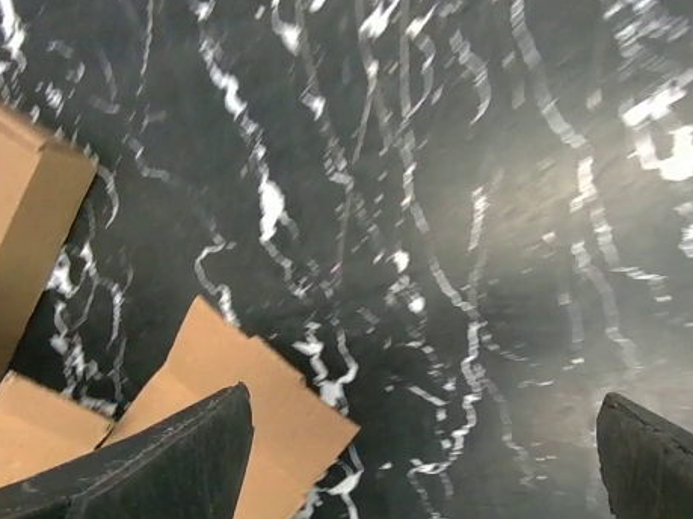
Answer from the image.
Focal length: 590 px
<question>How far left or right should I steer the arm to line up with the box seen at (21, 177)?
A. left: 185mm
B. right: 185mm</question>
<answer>A</answer>
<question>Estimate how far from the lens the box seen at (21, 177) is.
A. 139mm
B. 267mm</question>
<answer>B</answer>
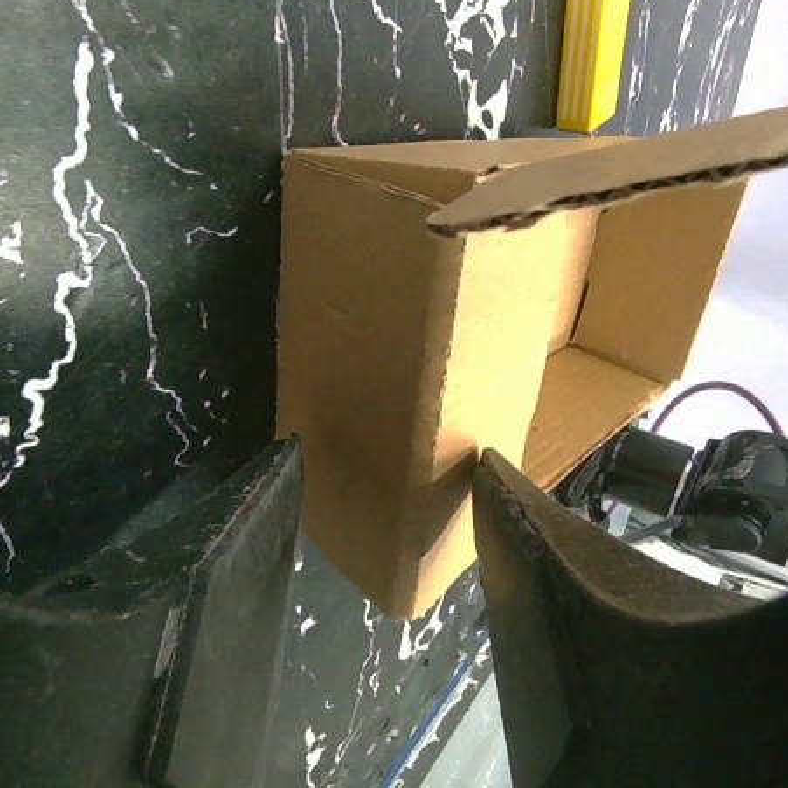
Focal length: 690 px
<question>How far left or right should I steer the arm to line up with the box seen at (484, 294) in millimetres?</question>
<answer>Right: 18mm.</answer>
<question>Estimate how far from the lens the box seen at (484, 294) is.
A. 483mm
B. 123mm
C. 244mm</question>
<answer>B</answer>
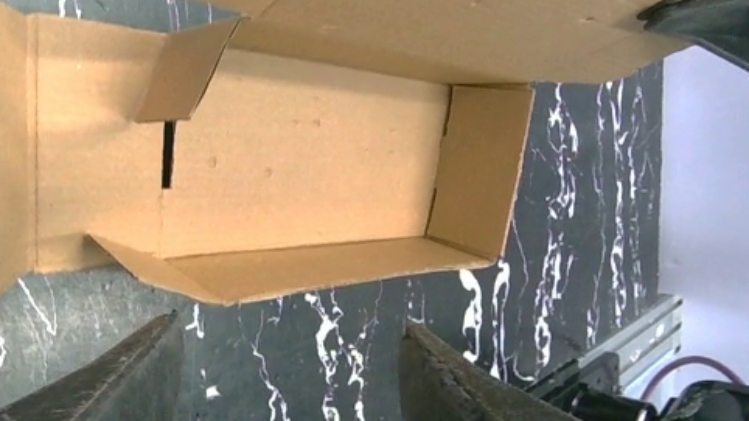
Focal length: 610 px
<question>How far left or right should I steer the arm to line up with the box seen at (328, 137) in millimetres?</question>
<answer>Right: 17mm.</answer>
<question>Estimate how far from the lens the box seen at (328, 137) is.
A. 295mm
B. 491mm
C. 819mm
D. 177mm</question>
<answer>A</answer>
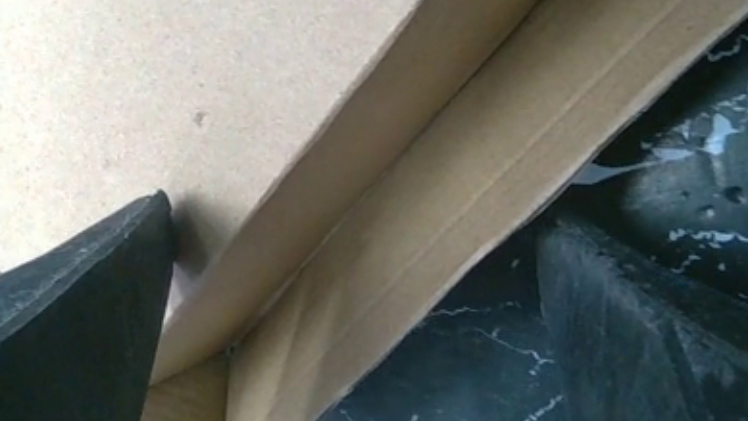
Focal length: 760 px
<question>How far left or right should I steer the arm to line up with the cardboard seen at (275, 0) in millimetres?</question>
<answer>Left: 14mm.</answer>
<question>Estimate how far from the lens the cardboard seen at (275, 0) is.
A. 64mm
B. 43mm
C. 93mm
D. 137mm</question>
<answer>D</answer>
